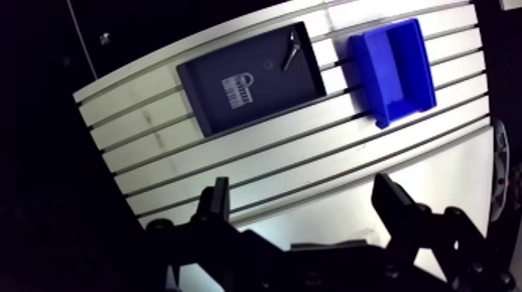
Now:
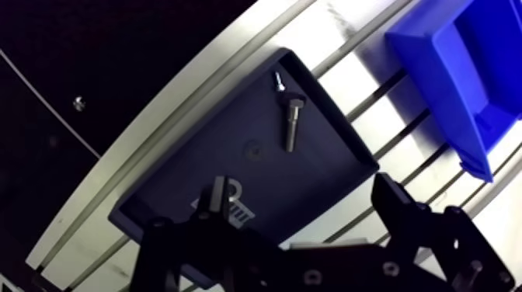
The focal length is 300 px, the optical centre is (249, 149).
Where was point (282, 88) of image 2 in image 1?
[292, 38]
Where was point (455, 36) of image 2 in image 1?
[389, 52]
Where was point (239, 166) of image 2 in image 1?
[256, 69]
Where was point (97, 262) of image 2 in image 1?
[133, 107]
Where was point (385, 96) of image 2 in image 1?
[340, 67]
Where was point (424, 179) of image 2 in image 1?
[351, 127]
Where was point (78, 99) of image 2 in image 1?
[106, 34]
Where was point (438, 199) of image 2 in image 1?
[358, 146]
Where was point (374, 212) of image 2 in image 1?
[316, 133]
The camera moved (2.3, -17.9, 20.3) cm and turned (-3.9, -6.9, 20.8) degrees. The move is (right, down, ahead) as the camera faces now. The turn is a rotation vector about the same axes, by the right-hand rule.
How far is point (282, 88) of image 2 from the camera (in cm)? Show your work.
Same point in image 1: (292, 38)
Lens distortion: too large to triangulate
Estimated depth ≈ 21.9 cm
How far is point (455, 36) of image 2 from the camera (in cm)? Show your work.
Same point in image 1: (389, 52)
Lens distortion: too large to triangulate
Estimated depth ≈ 21.5 cm
